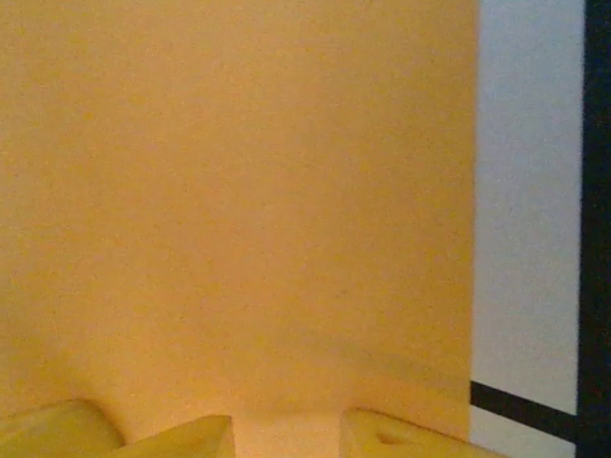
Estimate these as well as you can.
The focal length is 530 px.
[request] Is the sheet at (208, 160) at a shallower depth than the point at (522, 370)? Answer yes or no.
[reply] no
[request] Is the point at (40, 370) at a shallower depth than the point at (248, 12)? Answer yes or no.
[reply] no
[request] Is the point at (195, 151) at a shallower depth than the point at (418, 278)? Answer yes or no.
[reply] no
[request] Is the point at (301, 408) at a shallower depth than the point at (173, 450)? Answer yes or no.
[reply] no
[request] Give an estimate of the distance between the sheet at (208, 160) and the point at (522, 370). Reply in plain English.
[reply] Around 7.0 centimeters.
